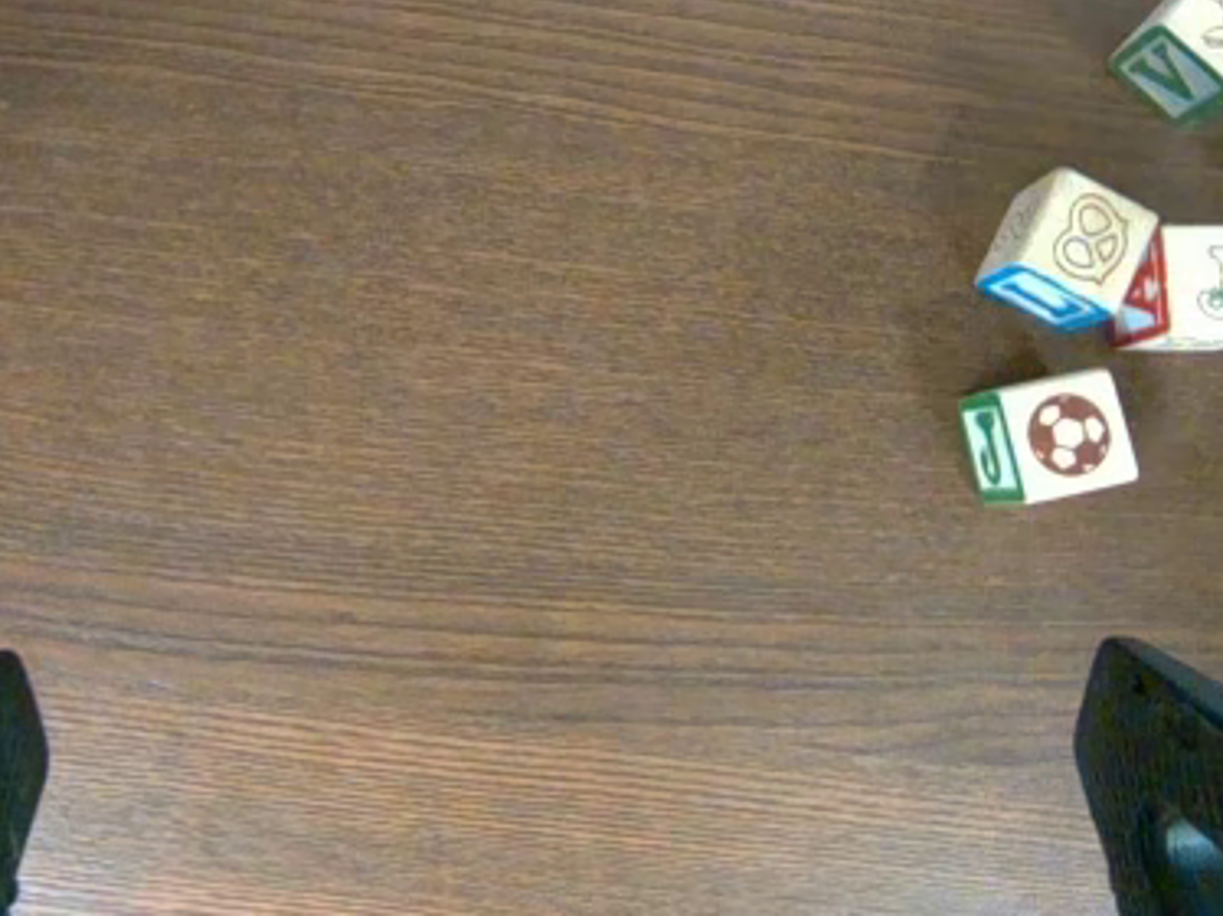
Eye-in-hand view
[request] How wide is the soccer-ball block at (1048, 440), so I know how far to open the claw? Tell me briefly.
[reply] The width of the soccer-ball block at (1048, 440) is 3.8cm.
[request] From the camera, how far is the blue-marked block at (1012, 282)? Use a full sentence.
[reply] The photo places the blue-marked block at (1012, 282) at a depth of 29.3cm.
[request] Estimate the camera's range to the soccer-ball block at (1048, 440). Tell me briefly.
[reply] The soccer-ball block at (1048, 440) is at a depth of 27.1cm.
